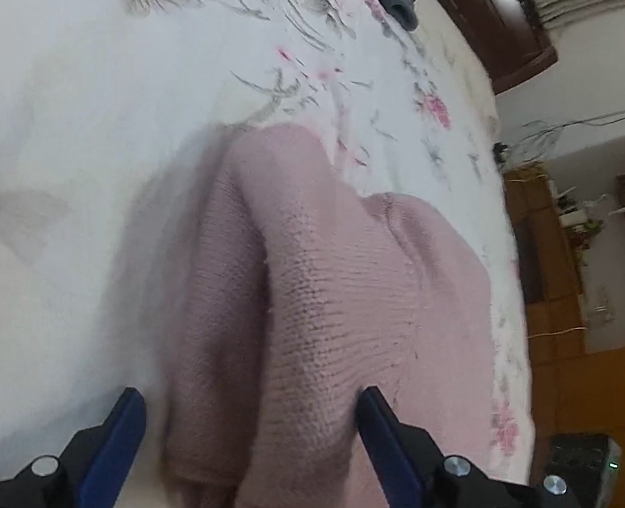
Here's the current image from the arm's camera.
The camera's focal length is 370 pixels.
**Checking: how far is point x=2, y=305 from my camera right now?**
That's 7 centimetres.

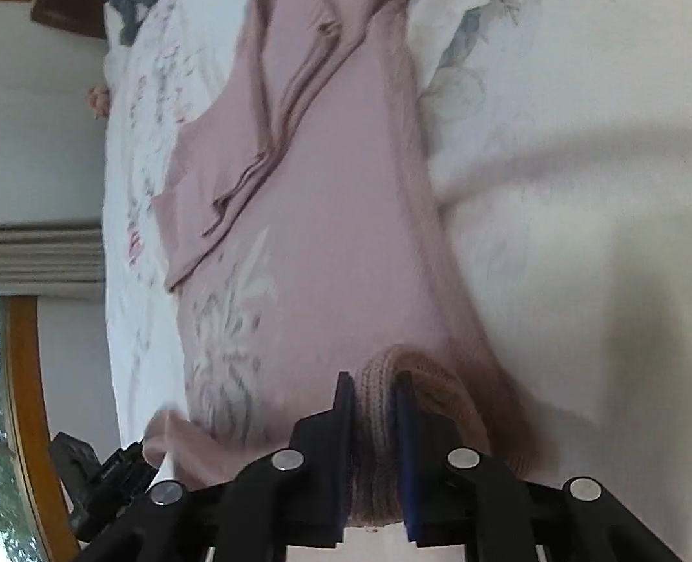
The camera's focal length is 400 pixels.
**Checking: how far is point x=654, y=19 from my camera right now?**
That's 8 centimetres.

